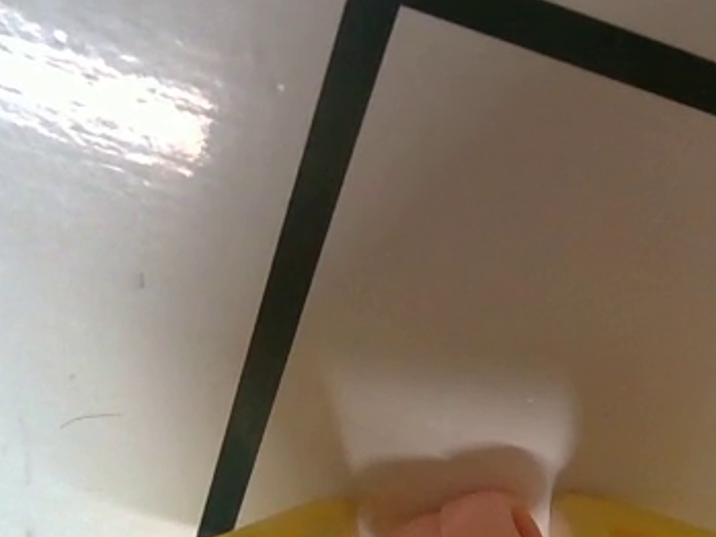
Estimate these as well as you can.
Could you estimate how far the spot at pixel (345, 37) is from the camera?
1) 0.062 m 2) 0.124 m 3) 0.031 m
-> 1
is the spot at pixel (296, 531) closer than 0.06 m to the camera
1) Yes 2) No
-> 2
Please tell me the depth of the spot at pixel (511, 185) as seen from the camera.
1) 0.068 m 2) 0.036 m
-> 1
